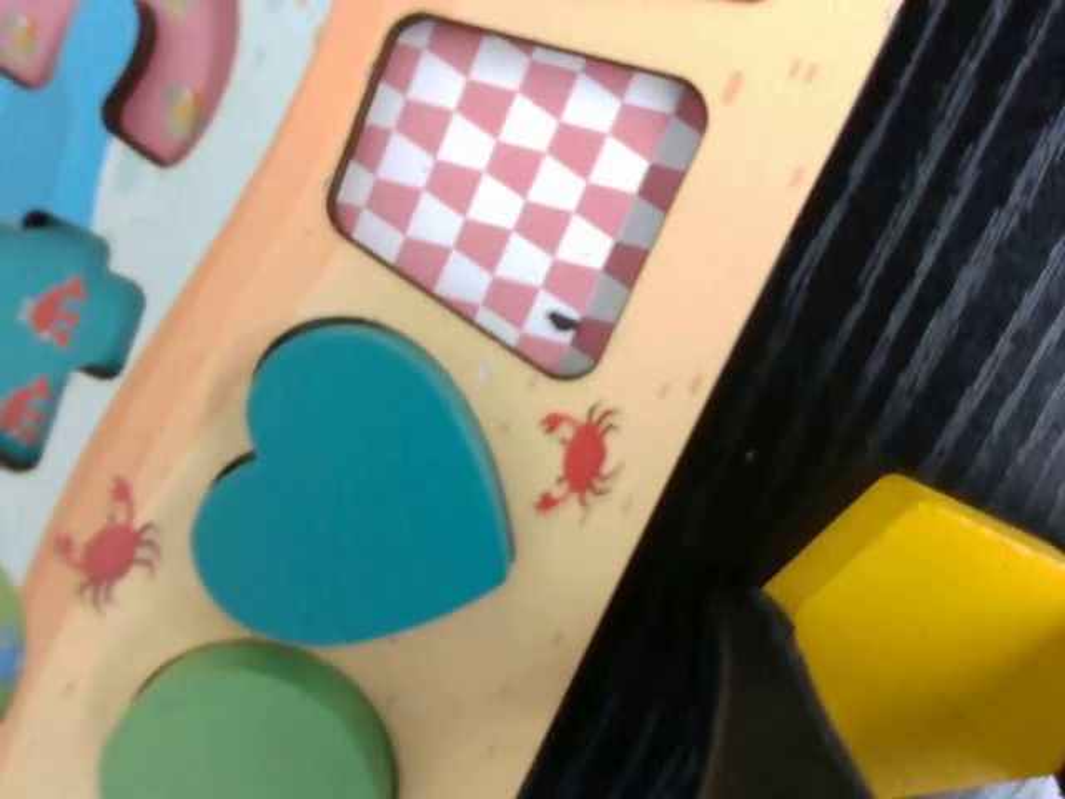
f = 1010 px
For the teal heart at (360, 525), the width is 34 millimeters.
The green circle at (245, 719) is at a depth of 114 millimeters.
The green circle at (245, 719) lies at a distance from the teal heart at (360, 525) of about 26 millimeters.
